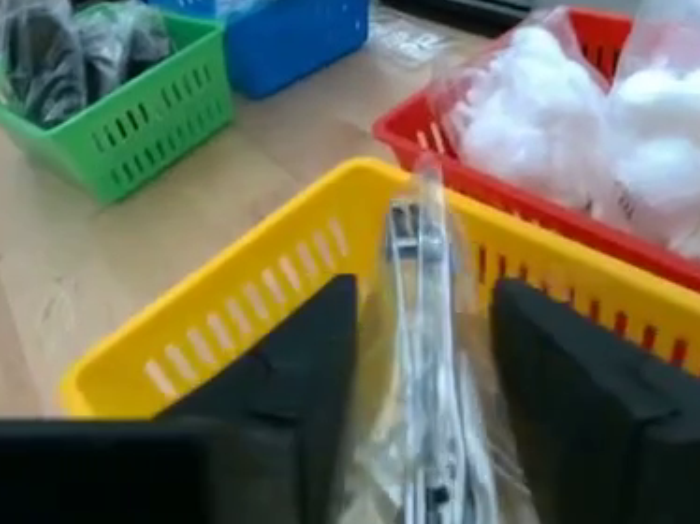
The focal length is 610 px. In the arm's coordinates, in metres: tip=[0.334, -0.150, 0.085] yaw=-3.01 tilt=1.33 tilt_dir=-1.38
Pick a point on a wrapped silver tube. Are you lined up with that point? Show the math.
Wrapped silver tube: pixel (420, 320)
Spot straight below the gripper: (420, 296)
Offset right in the image ≈ -0.001 m
Offset up in the image ≈ -0.005 m
Image right, in the arm's axes = (cos(yaw), sin(yaw)) = (cos(-3.01), sin(-3.01)) = (-0.991, -0.131)
Image up, in the arm's axes = (-sin(yaw), cos(yaw)) = (0.131, -0.991)
Move = offset right * image right + offset up * image up = -0.001 * (-0.991, -0.131) + (-0.005) * (0.131, -0.991) = (0.000, 0.005) m
Target = tip + move = (0.334, -0.150) + (0.000, 0.005) = (0.334, -0.145) m
Length of the move = sqrt(0.000^2 + 0.005^2) = 0.005 m
Lined up (within 0.02 m)? 0.005 < 0.02, so yes
